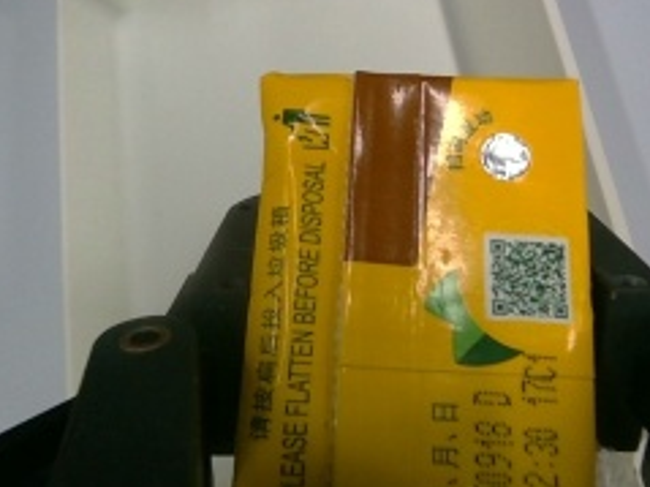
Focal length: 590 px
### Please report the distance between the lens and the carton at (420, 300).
7.4 cm

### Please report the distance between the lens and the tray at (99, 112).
28.9 cm

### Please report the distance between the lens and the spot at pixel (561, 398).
7.0 cm

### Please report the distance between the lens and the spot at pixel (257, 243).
8.0 cm

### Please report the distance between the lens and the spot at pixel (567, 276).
7.3 cm

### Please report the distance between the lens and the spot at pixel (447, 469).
7.0 cm

